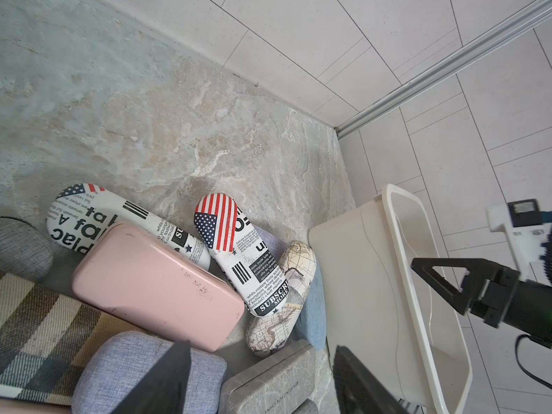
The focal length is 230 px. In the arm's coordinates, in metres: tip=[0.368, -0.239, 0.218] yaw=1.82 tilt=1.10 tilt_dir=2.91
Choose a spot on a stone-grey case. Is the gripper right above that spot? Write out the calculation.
Stone-grey case: at (265, 380)
Spot straight below the gripper: (150, 340)
Offset right in the image: about 0.138 m
Offset up in the image: about -0.039 m
Image right, in the arm's axes = (cos(yaw), sin(yaw)) = (cos(1.82), sin(1.82)) = (-0.247, 0.969)
Image up, in the arm's axes = (-sin(yaw), cos(yaw)) = (-0.969, -0.247)
Move = offset right * image right + offset up * image up = 0.138 * (-0.247, 0.969) + (-0.039) * (-0.969, -0.247) = (0.004, 0.143) m
Goal = tip + move = (0.368, -0.239) + (0.004, 0.143) = (0.372, -0.096) m
Length of the move = sqrt(0.004^2 + 0.143^2) = 0.143 m
Lined up (within 0.02 m)? 0.143 >= 0.02, so no
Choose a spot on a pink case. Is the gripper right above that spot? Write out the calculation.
Pink case: at (156, 289)
Spot straight below the gripper: (150, 340)
Offset right in the image: about 0.005 m
Offset up in the image: about 0.040 m
Image right, in the arm's axes = (cos(yaw), sin(yaw)) = (cos(1.82), sin(1.82)) = (-0.247, 0.969)
Image up, in the arm's axes = (-sin(yaw), cos(yaw)) = (-0.969, -0.247)
Move = offset right * image right + offset up * image up = 0.005 * (-0.247, 0.969) + 0.040 * (-0.969, -0.247) = (-0.040, -0.005) m
Goal = tip + move = (0.368, -0.239) + (-0.040, -0.005) = (0.328, -0.244) m
Length of the move = sqrt((-0.040)^2 + (-0.005)^2) = 0.040 m
Lined up (within 0.02 m)? 0.040 >= 0.02, so no
